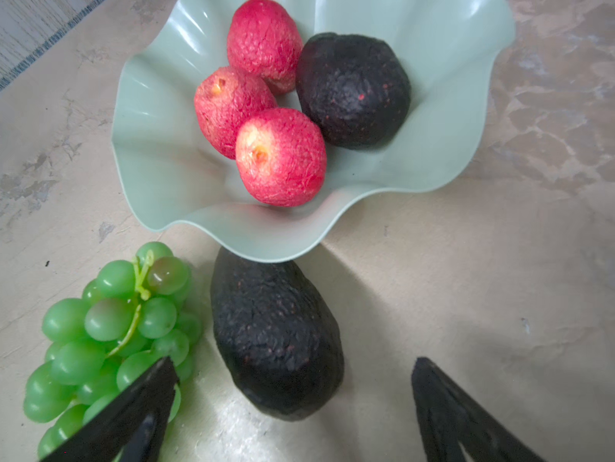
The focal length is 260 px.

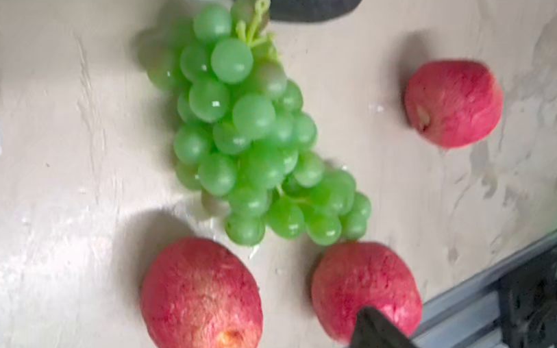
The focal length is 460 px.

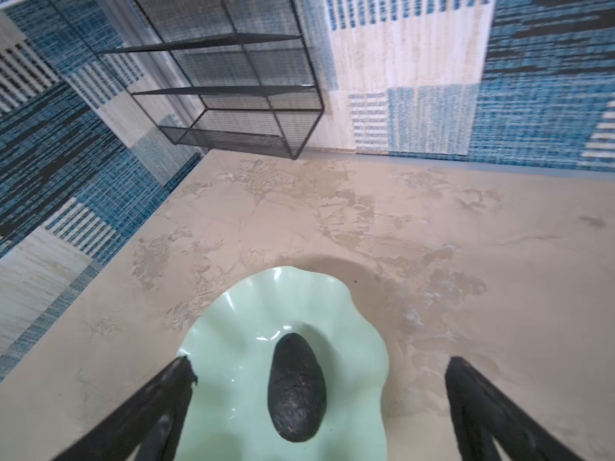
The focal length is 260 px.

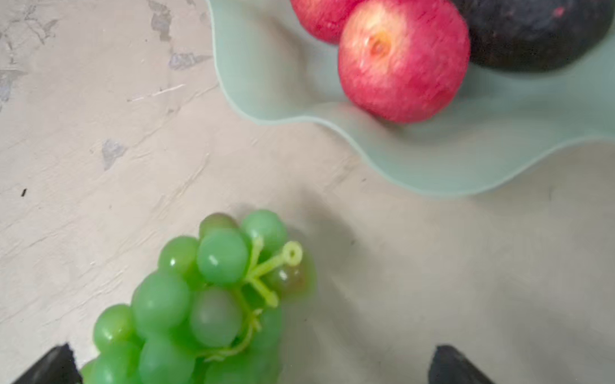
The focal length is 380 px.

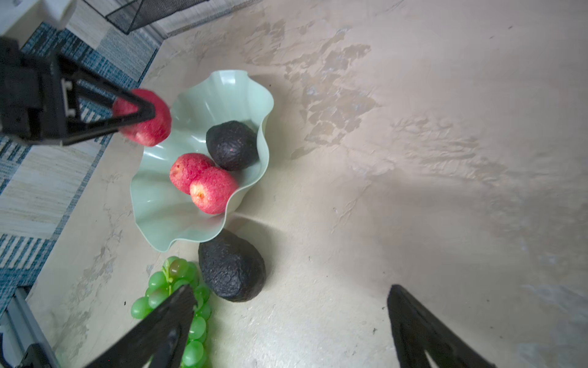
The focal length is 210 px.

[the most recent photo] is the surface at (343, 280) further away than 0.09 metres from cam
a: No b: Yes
b
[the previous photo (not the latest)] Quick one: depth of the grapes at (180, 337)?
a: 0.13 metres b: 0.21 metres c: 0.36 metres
a
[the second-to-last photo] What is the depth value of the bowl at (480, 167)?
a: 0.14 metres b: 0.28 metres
a
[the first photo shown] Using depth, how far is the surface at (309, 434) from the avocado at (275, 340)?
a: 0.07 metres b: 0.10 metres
a
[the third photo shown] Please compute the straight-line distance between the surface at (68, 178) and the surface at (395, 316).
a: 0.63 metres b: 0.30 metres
a
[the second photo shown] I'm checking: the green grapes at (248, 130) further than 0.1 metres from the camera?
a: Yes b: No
a
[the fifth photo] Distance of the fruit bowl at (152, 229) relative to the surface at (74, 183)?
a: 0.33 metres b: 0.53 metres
b
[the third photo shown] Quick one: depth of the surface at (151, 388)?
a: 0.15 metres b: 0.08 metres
b
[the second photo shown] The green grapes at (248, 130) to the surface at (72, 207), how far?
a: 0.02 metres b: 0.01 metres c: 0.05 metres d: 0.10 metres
d
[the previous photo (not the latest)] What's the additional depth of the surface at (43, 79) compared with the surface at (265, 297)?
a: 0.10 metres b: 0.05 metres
a
